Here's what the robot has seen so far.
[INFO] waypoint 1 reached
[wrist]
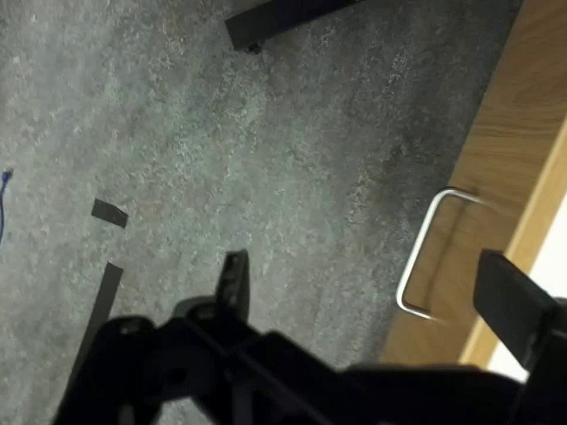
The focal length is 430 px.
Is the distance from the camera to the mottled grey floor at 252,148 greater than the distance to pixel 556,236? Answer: Yes
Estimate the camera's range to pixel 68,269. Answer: About 121.1 centimetres
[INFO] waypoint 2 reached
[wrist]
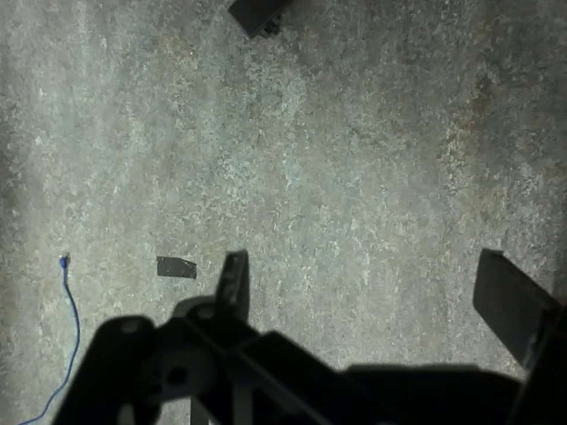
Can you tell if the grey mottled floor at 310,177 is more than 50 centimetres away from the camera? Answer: Yes
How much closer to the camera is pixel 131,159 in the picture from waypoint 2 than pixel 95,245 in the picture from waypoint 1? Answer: 17.9 centimetres
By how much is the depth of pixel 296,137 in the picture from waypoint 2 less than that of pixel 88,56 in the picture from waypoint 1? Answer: 17.2 centimetres
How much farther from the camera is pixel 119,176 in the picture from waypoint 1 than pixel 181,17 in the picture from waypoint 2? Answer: 22.3 centimetres
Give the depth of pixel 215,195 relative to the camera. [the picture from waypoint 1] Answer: About 114.0 centimetres
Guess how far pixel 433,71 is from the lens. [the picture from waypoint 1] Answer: About 104.7 centimetres
